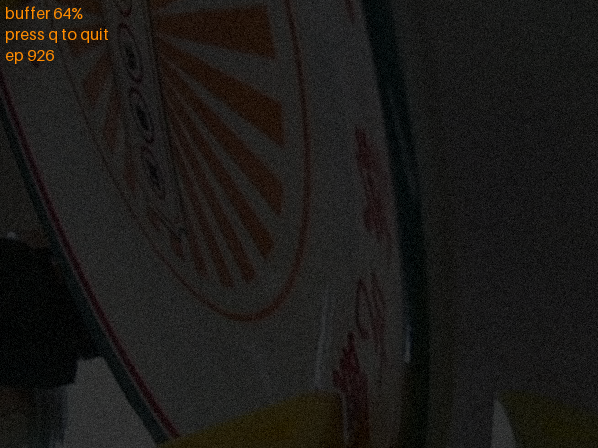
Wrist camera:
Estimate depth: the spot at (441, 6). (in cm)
24.4 centimetres
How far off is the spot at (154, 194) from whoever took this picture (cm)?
16.1 centimetres
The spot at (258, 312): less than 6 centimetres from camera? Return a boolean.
False
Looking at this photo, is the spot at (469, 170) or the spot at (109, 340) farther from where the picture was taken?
The spot at (469, 170)
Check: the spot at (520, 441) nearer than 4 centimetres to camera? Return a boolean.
False
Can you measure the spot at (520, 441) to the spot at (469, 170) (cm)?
17.8 centimetres
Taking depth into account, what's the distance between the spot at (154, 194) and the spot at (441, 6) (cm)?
13.5 centimetres
